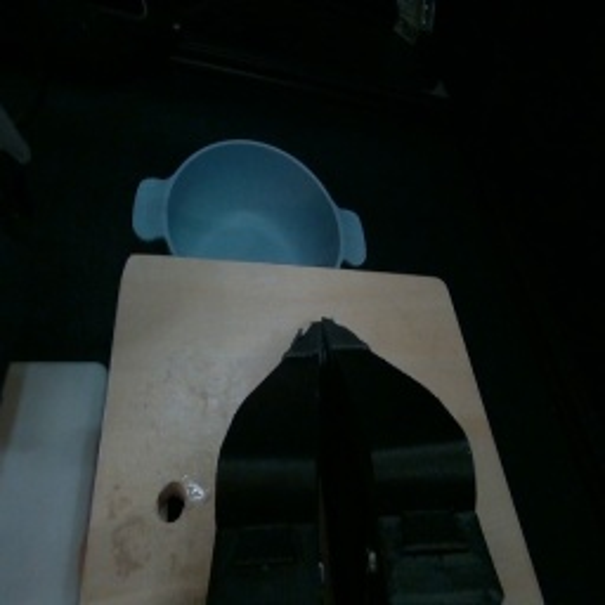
1. Checking: how far is the point at <301, 542> from my camera right now? Tell me briefly.
3in from the camera.
2. Checking: how far is the point at <291, 428> from my camera right now? Tell me briefly.
3in from the camera.
3. Checking: how far is the point at <301, 540> from my camera right now? Tell me briefly.
3in from the camera.
4. Checking: how far is the point at <289, 365> from my camera right now? Tell me briefly.
4in from the camera.
5. Checking: how far is the point at <402, 509> from my camera right now? Tell me briefly.
3in from the camera.
6. Checking: how far is the point at <391, 488> from my camera right now? Tell me briefly.
3in from the camera.
7. From the camera's point of view, is the point at <270, 577> more than 6in away? Reply YES or NO.
NO
